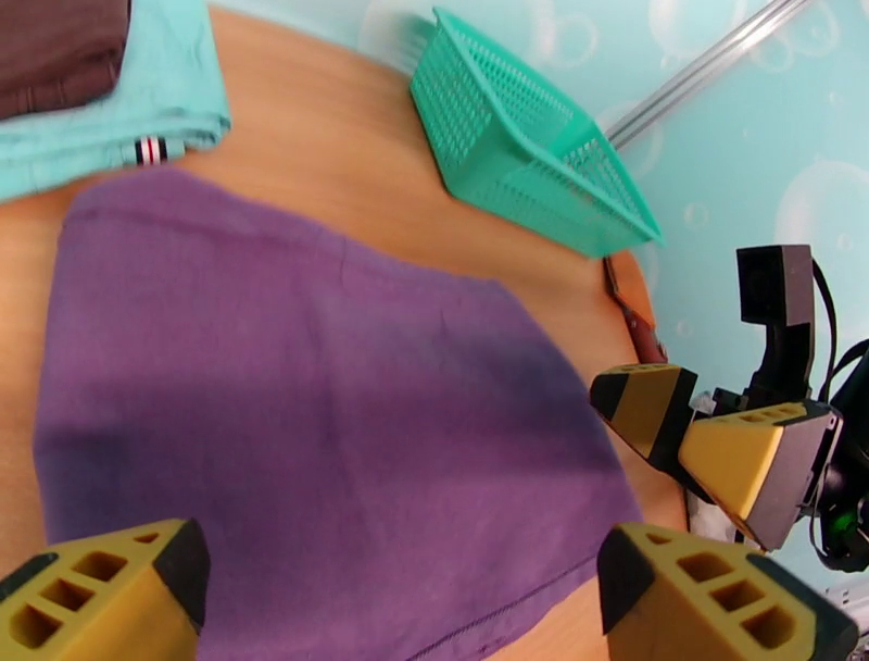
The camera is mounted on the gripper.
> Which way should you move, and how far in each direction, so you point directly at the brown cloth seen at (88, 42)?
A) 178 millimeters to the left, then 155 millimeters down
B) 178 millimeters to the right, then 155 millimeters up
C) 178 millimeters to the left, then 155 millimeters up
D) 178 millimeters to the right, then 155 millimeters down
C
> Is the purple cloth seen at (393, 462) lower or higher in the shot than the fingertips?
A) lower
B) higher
B
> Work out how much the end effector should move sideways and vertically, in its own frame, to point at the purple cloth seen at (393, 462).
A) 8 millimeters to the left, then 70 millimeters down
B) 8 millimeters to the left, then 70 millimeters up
A
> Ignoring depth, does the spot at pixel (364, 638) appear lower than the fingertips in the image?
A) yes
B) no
A
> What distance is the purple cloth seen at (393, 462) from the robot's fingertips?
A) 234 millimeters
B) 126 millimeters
B
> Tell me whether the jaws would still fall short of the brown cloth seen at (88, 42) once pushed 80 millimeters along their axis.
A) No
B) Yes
B
